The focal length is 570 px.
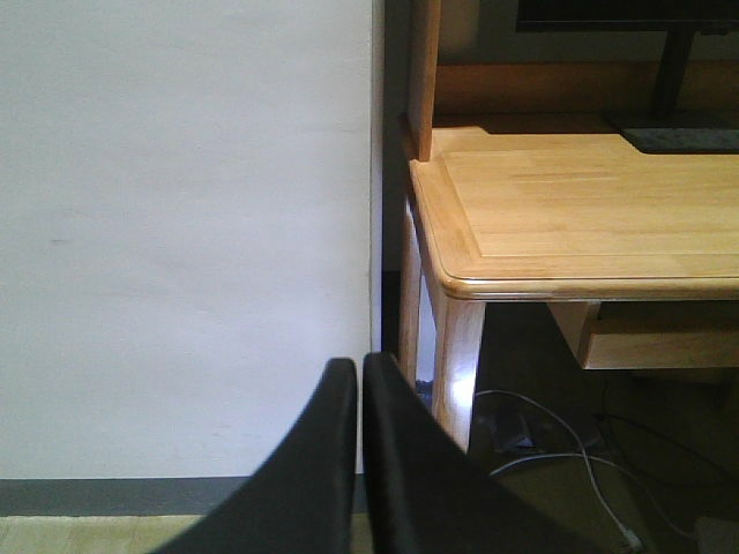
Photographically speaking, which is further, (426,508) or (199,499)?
(199,499)

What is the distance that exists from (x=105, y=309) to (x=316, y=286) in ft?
1.065

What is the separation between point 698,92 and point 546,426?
30.27 inches

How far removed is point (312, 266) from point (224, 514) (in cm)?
77.4

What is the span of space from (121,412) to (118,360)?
11.5cm

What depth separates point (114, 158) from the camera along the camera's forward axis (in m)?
0.754

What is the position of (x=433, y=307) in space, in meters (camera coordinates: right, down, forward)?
(0.078, 0.055, 0.580)

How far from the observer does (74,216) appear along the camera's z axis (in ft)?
2.612

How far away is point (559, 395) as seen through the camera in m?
1.402

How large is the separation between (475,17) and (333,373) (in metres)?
0.912

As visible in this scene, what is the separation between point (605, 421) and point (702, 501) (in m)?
0.239

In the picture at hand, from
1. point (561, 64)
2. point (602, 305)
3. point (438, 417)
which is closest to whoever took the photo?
point (602, 305)

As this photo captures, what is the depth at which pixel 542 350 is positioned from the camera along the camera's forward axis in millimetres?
1541

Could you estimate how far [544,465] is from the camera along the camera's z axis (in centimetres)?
123.1

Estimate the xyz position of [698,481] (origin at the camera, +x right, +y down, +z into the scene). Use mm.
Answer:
(705, 473, 1196)

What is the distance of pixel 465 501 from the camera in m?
0.069

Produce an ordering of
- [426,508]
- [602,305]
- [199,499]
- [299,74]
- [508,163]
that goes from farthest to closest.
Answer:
[199,499]
[508,163]
[299,74]
[602,305]
[426,508]

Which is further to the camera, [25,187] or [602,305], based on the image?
[25,187]

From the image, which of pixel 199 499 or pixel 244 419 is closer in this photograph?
pixel 244 419

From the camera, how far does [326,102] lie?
2.348 ft

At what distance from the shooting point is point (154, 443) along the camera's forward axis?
1022mm

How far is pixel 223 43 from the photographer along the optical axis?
681 mm

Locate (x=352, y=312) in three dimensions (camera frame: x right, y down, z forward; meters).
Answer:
(-0.007, 0.090, 0.881)
